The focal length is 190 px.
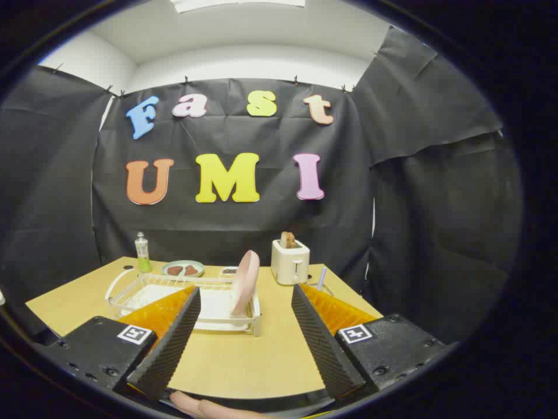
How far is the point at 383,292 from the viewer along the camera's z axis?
901 mm

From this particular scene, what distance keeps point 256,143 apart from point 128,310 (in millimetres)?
1075

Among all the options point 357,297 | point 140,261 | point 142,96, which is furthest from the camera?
point 142,96

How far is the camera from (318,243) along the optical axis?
3.518 feet

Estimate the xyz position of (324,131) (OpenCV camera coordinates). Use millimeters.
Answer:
(311, -571, 1096)

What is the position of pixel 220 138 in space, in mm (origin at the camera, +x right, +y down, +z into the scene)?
(-323, -479, 977)

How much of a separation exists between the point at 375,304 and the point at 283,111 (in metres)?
1.536

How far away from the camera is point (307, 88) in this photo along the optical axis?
1090mm

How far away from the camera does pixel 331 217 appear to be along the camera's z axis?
3.579 feet

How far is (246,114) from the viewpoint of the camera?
1012 millimetres

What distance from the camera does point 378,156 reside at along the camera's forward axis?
3.263 feet

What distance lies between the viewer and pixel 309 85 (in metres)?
1.093

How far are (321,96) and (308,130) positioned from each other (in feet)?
1.261

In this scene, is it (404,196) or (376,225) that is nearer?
(404,196)

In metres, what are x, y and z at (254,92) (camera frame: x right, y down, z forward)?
(-0.120, -0.907, 1.016)

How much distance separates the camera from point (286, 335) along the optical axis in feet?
1.204

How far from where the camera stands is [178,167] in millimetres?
920

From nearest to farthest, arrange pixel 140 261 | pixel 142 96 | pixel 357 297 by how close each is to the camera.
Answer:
pixel 357 297, pixel 140 261, pixel 142 96

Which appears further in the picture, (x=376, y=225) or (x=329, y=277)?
(x=376, y=225)

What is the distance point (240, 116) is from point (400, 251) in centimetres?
128.7

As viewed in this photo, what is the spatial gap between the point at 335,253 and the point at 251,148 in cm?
86.2

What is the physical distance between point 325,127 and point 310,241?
83.8 cm
